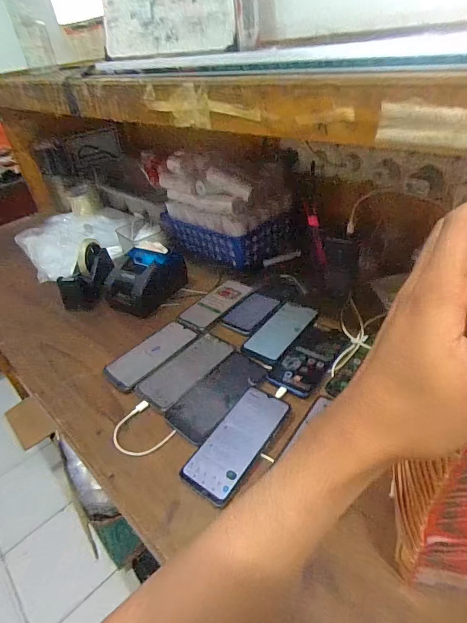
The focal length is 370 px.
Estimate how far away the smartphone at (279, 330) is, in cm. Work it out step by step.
Opposite edges: (302, 306), (255, 358)
Real size across the line of sight ≈ 12.6 cm
Size in pixels = √((302 - 255)² + (358 - 306)²) = 70 px
Depth = focal length · real size / size in pixels = 370 · 12.6 / 70 = 66.6 cm
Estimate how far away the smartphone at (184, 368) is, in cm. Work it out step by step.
Opposite edges: (149, 403), (223, 341)
Real size across the line of sight ≈ 16.2 cm
Size in pixels = √((223 - 149)² + (403 - 341)²) = 97 px
Depth = focal length · real size / size in pixels = 370 · 16.2 / 97 = 61.8 cm
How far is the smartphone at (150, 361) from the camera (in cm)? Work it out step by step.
Opposite edges: (112, 383), (183, 326)
Real size across the line of sight ≈ 16.3 cm
Size in pixels = √((183 - 112)² + (383 - 326)²) = 91 px
Depth = focal length · real size / size in pixels = 370 · 16.3 / 91 = 66.3 cm
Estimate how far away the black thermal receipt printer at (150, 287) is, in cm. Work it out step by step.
Opposite edges: (105, 282), (187, 282)
Real size across the line of sight ≈ 17.9 cm
Size in pixels = 187 - 105 = 82 px
Depth = focal length · real size / size in pixels = 370 · 17.9 / 82 = 80.8 cm
